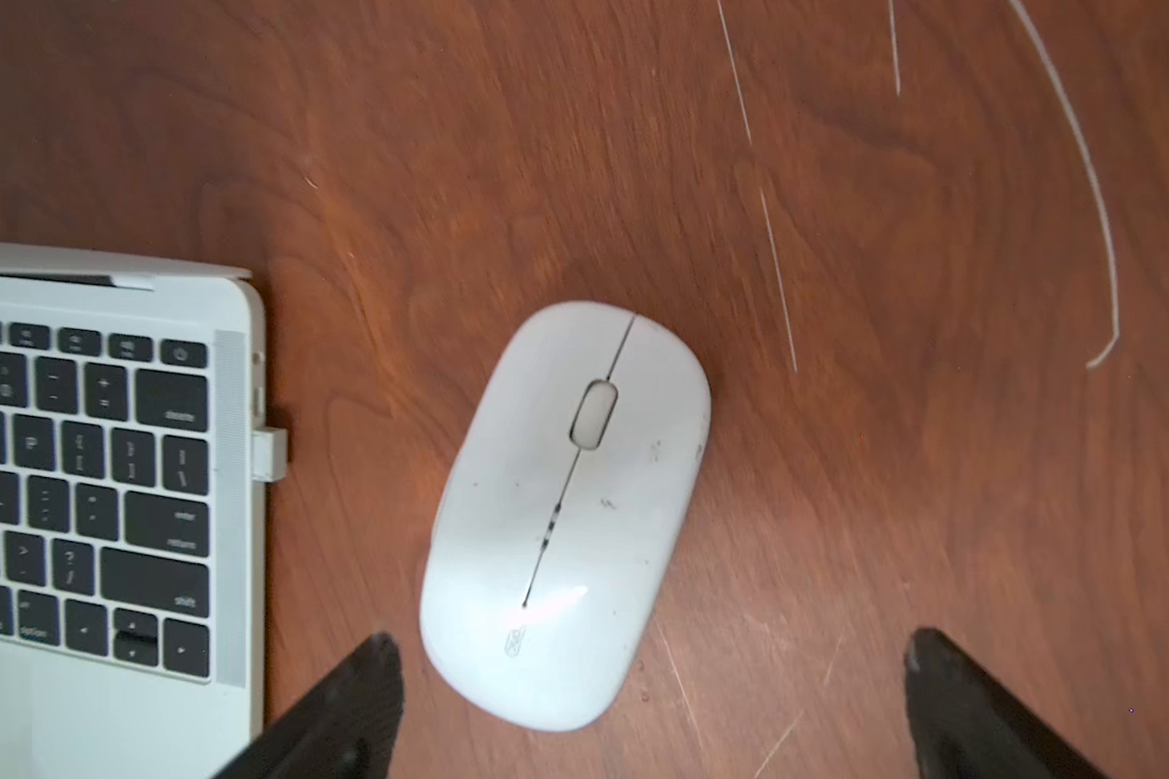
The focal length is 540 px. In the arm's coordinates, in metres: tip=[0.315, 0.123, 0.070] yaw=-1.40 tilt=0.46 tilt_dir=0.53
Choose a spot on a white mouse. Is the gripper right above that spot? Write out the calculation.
White mouse: pixel (564, 510)
Going straight down, the gripper lands at: (700, 539)
Error right in the picture ≈ -0.029 m
Error up in the picture ≈ 0.017 m
Picture right, in the arm's axes = (cos(yaw), sin(yaw)) = (cos(-1.40), sin(-1.40)) = (0.170, -0.985)
Picture up, in the arm's axes = (-sin(yaw), cos(yaw)) = (0.985, 0.170)
Move = error right × picture right + error up × picture up = -0.029 × (0.170, -0.985) + 0.017 × (0.985, 0.170) = (0.012, 0.031) m
New position = tip + move = (0.315, 0.123) + (0.012, 0.031) = (0.327, 0.154) m
Length of the move = √(0.012² + 0.031²) = 0.033 m
Lined up (within 0.02 m)? 0.033 ≥ 0.02, so no
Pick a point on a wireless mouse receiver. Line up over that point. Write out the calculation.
Wireless mouse receiver: pixel (269, 456)
Going straight down, the gripper lands at: (700, 539)
Error right in the picture ≈ -0.134 m
Error up in the picture ≈ 0.020 m
Picture right, in the arm's axes = (cos(yaw), sin(yaw)) = (cos(-1.40), sin(-1.40)) = (0.170, -0.985)
Picture up, in the arm's axes = (-sin(yaw), cos(yaw)) = (0.985, 0.170)
Move = error right × picture right + error up × picture up = -0.134 × (0.170, -0.985) + 0.020 × (0.985, 0.170) = (-0.003, 0.135) m
New position = tip + move = (0.315, 0.123) + (-0.003, 0.135) = (0.312, 0.258) m
Length of the move = √((-0.003)² + 0.135²) = 0.135 m
Lined up before moving (within 0.02 m)? 0.135 ≥ 0.02, so no
